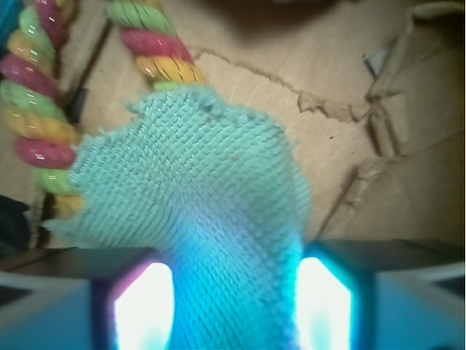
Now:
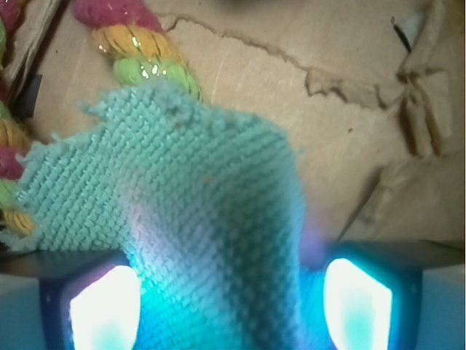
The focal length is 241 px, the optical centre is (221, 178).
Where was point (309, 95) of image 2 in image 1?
[301, 111]
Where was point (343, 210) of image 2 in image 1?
[327, 198]
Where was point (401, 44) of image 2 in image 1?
[369, 74]
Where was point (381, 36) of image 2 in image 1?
[353, 68]
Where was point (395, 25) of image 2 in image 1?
[365, 59]
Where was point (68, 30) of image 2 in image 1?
[111, 55]
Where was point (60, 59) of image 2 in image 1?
[104, 77]
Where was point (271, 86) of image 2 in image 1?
[272, 104]
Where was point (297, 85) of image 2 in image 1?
[291, 104]
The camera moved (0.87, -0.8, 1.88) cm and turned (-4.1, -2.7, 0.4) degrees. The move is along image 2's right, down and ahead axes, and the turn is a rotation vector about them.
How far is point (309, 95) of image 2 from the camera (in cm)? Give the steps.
In image 1: (301, 111)
Lens distortion: small
Corrected for the turn = (301, 111) rotated by (4.1, 2.7, -0.4) degrees = (315, 90)
Shift in x = 315 − 309 = 6 px, too small to triangulate
Depth ≈ 6.4 cm
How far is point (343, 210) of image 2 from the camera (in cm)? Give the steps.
In image 1: (327, 198)
Lens distortion: small
Corrected for the turn = (327, 198) rotated by (4.1, 2.7, -0.4) degrees = (341, 180)
Shift in y = 180 − 210 = -30 px
Pixels from centre = 180 − 178 = 2 px
Depth = (focal length × move down − pixels from centre × move ahead) / shift = (241 × (-0.8) − 2 × 1.88) / (-30) = (-192.8 − 3.76) / (-30) = -196.56 / (-30) = 6.6 cm
